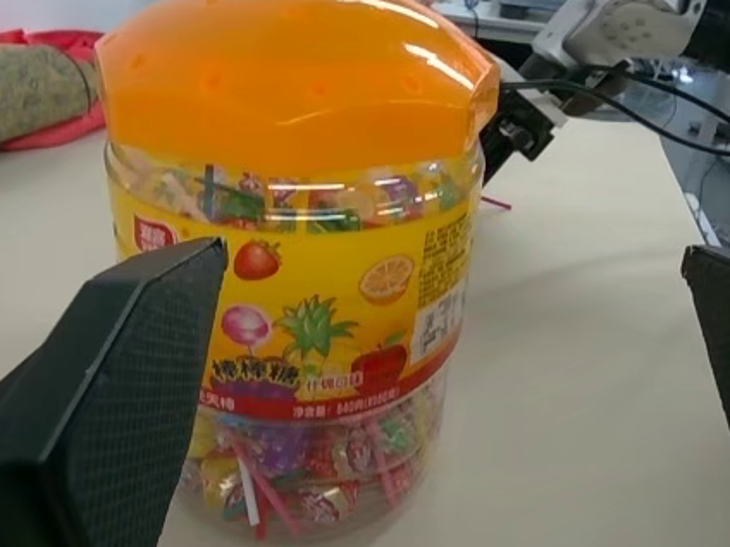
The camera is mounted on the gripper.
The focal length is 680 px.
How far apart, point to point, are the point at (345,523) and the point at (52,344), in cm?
21 cm

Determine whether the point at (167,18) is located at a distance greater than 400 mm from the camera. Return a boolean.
false

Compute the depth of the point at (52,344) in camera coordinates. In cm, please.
7 cm

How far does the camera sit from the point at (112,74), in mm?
192 mm

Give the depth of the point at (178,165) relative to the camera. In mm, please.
187 mm

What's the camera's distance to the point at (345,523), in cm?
26 cm

